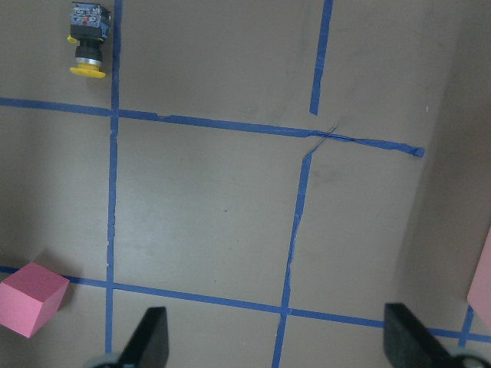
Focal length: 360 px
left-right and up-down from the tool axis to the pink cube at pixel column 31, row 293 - left by 28.5 cm and down by 10.7 cm
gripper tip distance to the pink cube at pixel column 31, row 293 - 40.9 cm
